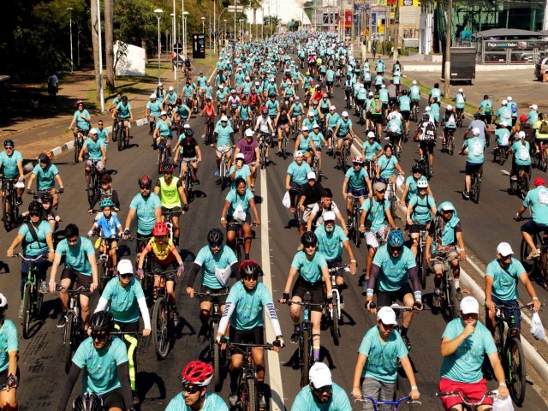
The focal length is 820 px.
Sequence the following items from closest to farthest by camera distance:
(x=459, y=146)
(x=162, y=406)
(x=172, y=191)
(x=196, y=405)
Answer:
(x=196, y=405)
(x=162, y=406)
(x=172, y=191)
(x=459, y=146)

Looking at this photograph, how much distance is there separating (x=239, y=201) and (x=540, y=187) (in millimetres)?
5594

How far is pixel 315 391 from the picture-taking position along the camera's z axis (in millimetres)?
6840

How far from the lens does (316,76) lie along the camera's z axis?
221 feet

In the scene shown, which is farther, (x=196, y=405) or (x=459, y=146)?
(x=459, y=146)

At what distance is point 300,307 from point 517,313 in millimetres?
2926

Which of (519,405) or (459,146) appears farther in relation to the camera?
(459,146)

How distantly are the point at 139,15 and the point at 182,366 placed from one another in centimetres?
6595

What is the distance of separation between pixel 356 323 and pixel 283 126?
16577 mm

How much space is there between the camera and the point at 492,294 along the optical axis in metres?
11.2

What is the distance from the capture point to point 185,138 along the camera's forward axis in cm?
2167

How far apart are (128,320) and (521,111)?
126 ft

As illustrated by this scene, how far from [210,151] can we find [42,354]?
20.7 meters

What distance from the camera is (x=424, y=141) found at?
80.8 feet

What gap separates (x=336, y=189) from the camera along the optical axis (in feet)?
79.2

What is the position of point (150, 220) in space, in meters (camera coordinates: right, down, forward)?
(-2.22, 0.27, 14.73)

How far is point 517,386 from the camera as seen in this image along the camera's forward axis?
34.4 ft

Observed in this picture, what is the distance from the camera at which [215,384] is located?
1035cm

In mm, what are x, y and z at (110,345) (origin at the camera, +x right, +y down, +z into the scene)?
(-1608, 1380, 8102)

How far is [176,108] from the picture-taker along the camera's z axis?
32.3 meters

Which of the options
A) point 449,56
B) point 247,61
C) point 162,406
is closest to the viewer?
point 162,406

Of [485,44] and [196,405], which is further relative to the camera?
[485,44]

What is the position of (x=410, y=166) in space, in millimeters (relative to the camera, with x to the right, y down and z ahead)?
(4713, -1344, 28359)
